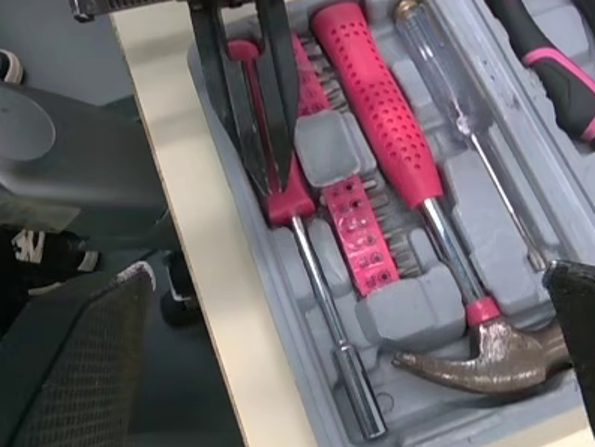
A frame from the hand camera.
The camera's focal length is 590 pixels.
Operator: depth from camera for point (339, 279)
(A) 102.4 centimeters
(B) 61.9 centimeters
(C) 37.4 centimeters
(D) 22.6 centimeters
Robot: (D)
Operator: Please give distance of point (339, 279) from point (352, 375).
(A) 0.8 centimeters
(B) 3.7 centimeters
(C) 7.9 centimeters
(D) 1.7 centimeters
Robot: (B)
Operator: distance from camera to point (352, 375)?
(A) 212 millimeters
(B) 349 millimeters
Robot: (A)
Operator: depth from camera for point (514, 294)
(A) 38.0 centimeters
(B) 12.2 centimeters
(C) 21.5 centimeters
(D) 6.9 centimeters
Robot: (C)
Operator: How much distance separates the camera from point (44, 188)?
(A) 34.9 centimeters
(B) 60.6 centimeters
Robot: (A)
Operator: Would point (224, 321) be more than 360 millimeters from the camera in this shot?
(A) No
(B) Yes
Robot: (A)
